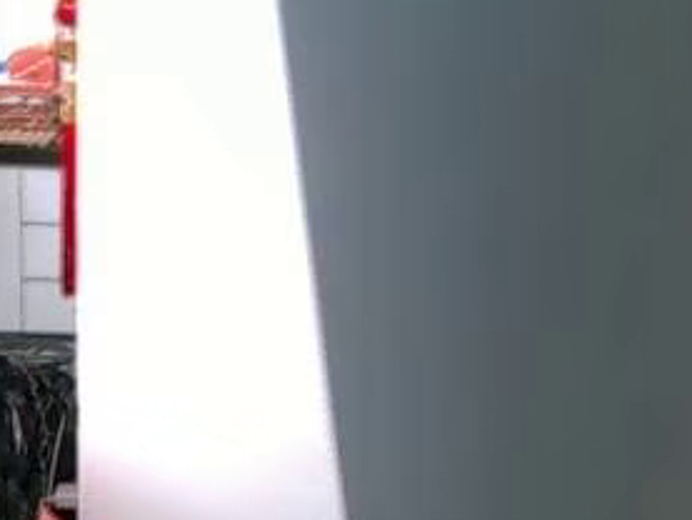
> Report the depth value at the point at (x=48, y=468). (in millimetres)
85 mm
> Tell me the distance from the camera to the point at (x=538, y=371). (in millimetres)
43 mm
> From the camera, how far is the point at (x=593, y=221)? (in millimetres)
40 mm
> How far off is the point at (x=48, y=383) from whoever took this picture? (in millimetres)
89 mm
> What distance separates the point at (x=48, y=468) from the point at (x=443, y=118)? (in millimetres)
58 mm
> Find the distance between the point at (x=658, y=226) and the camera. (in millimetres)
40 mm
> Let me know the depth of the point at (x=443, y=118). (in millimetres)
41 mm
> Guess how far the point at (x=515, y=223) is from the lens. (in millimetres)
41 mm
